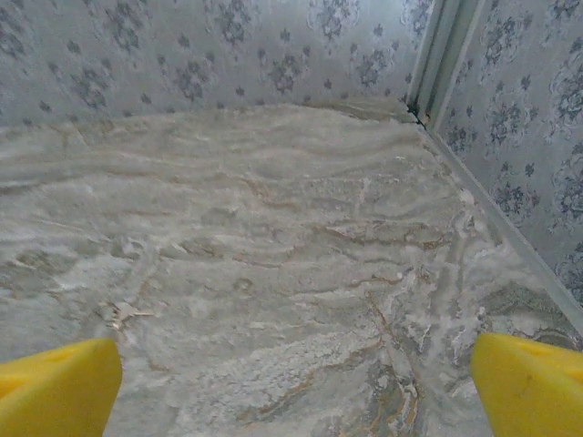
Q1. Given the spot at (239, 406) and the spot at (492, 89), return the one closer to the camera.
A1. the spot at (239, 406)

Q2. Tell me the distance from the camera to the spot at (554, 377). A rough figure will do.
A2. 67mm

Q3. Range to the spot at (153, 64)? A rough figure will do.
A3. 409mm

Q4. Is the spot at (483, 23) less than 200mm from the camera? Reply YES or NO.
A4. NO

Q5. Looking at this photo, what's the depth of the spot at (13, 334)? A rough figure will do.
A5. 244mm

Q6. Report the depth value at the spot at (5, 256). A rough figure will do.
A6. 289mm

